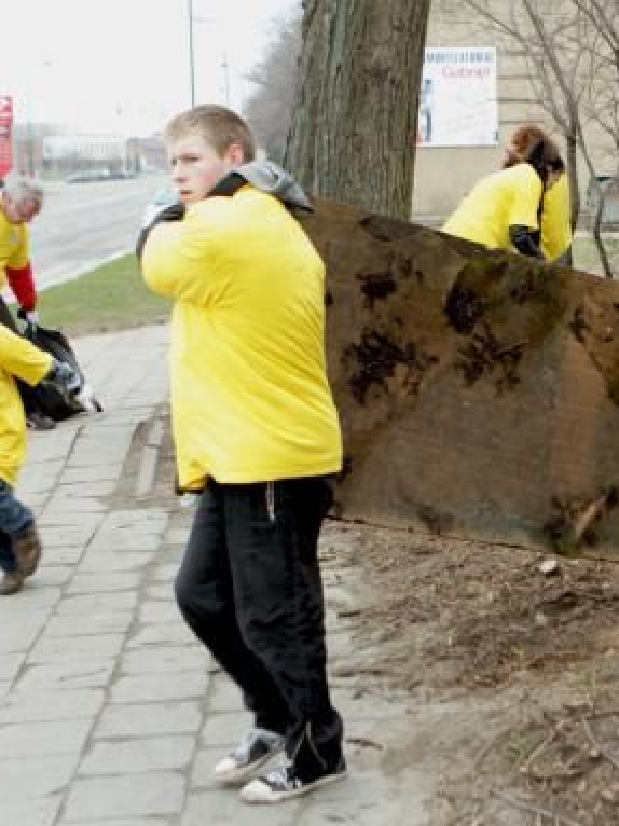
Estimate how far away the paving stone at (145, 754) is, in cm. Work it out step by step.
Opposite edges: (84, 758), (194, 750)
Real size ≈ 32.1 cm
Size in the image = √((194 − 84)² + (758 − 750)²) = 110 px
Focal length ≈ 1500 px
Distance from the camera = focal length × real size / size in the image = 1500 × 32.1 / 110 = 437.7 cm
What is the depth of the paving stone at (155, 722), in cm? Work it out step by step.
Opposite edges: (98, 722), (201, 717)
Real size ≈ 32.1 cm
Size in the image = √((201 − 98)² + (722 − 717)²) = 103 px
Distance from the camera = focal length × real size / size in the image = 1500 × 32.1 / 103 = 467.5 cm
